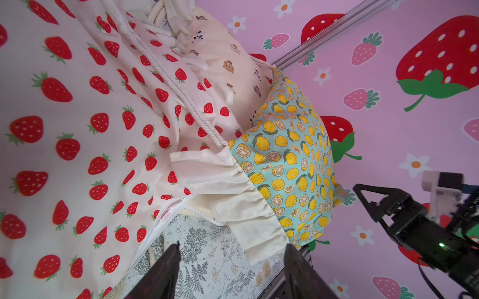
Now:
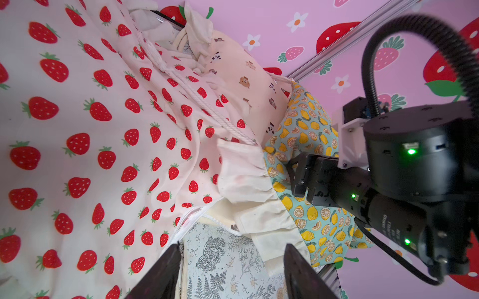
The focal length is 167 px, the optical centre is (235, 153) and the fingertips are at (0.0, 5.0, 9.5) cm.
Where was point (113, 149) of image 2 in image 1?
[76, 136]
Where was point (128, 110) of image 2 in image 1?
[94, 90]
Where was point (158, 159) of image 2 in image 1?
[132, 148]
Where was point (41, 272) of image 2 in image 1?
out of view
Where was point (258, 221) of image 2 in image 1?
[234, 210]
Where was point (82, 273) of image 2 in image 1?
[42, 281]
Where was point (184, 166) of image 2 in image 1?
[163, 155]
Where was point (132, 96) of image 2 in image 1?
[98, 74]
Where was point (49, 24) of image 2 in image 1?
out of view
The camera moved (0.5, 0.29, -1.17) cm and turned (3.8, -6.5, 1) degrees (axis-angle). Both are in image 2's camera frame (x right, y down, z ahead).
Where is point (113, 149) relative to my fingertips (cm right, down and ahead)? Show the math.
Match in image 1: (76, 136)
Lens distortion: small
Corrected for the turn = (76, 136) rotated by (-3.8, 6.5, -1) degrees = (109, 151)
Disparity in x = 109 - 113 = -4 px, too small to triangulate
Estimated depth ~ 16.5 cm
Right of the camera = (x - centre x) * depth / focal length = (113 - 235) * 16.5 / 167 = -12.1 cm
Down from the camera = (y - centre y) * depth / focal length = (149 - 153) * 16.5 / 167 = -0.4 cm
Offset = (right, down, depth) - fingertips = (-12.1, -0.4, 16.5) - (0.0, 5.0, 9.5) = (-12.1, -5.4, 7.0) cm
Between the fingers? no
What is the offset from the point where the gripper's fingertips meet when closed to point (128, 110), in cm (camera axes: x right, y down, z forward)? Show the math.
Match in image 1: (94, 90)
Lens distortion: small
Corrected for the turn = (94, 90) rotated by (-3.8, 6.5, -1) degrees = (125, 109)
Disparity in x = 125 - 128 = -3 px, too small to triangulate
Estimated depth ~ 17.6 cm
Right of the camera ~ -11.2 cm
Down from the camera ~ -4.3 cm
Offset = (right, down, depth) - fingertips = (-11.2, -4.3, 17.6) - (0.0, 5.0, 9.5) = (-11.2, -9.3, 8.1) cm
Between the fingers? no
